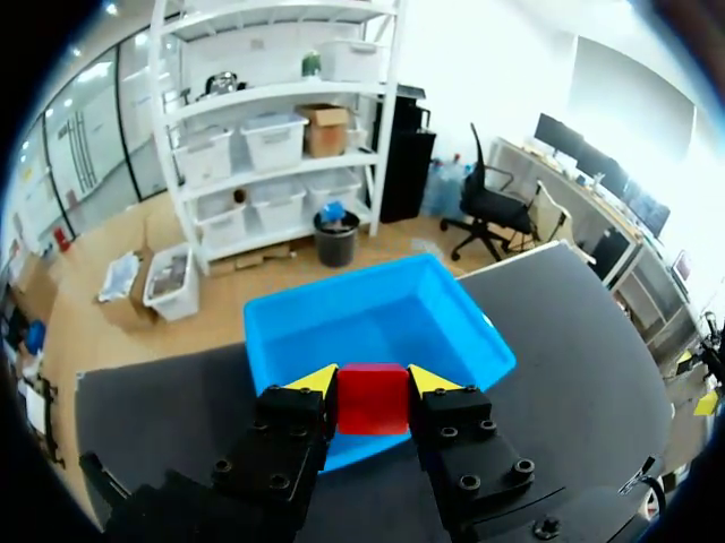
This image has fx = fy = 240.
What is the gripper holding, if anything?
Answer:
A red block.
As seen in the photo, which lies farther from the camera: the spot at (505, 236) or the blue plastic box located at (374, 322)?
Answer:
the spot at (505, 236)
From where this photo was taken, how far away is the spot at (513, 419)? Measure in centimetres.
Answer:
around 21.6 cm
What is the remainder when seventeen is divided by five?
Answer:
Two.
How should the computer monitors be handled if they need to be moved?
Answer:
Support the frame and avoid pressing the screen.
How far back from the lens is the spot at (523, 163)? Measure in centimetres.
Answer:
around 197.5 cm
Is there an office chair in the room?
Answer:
Yes, a black office chair stands in the room.
